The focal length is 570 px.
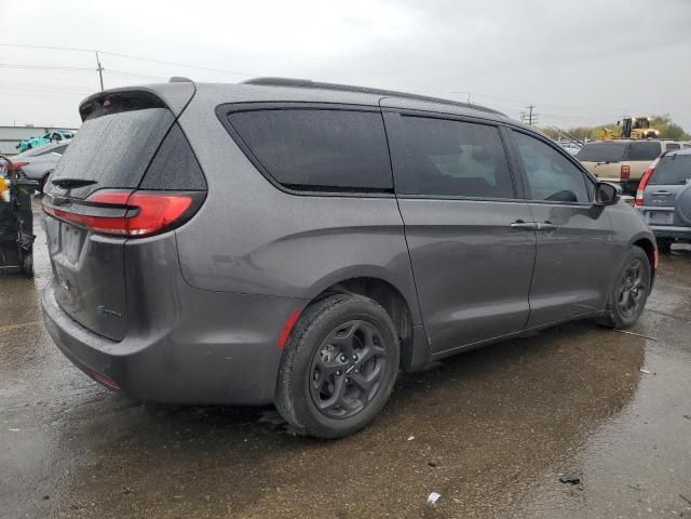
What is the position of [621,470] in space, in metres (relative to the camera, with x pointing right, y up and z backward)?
(1.33, -1.02, -2.73)

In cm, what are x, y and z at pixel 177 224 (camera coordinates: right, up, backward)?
(-71, 15, -238)

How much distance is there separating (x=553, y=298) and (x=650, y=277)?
1.62 m

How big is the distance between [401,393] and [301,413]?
3.32 ft

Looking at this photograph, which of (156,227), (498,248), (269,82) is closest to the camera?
(156,227)

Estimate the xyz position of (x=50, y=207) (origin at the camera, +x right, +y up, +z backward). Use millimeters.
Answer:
(-1600, 284, -3064)

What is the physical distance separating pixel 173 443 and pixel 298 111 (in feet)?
5.99

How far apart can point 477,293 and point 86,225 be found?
222 cm

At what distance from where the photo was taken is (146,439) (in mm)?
2977

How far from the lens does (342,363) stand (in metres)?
2.90

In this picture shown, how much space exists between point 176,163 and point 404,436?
1815mm

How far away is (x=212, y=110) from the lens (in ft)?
8.54

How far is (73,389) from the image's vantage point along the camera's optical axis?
3588 mm

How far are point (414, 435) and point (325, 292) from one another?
0.93 metres

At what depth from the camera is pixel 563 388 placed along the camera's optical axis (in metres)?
3.68

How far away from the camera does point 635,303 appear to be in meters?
4.98

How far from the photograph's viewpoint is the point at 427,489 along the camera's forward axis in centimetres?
256

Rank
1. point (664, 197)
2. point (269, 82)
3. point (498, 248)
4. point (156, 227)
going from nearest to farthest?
1. point (156, 227)
2. point (269, 82)
3. point (498, 248)
4. point (664, 197)

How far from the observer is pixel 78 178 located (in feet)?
9.15

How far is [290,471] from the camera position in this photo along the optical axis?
270cm

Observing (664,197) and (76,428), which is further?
(664,197)

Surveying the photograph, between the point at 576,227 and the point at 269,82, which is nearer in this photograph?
the point at 269,82
